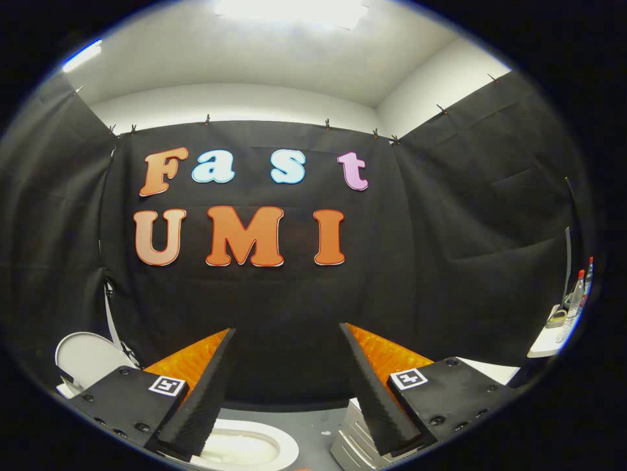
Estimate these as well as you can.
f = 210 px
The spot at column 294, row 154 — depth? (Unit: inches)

47.6 in

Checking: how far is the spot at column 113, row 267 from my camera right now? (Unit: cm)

88.1 cm

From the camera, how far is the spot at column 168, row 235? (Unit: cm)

99.0 cm

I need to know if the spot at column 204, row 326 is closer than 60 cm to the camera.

no

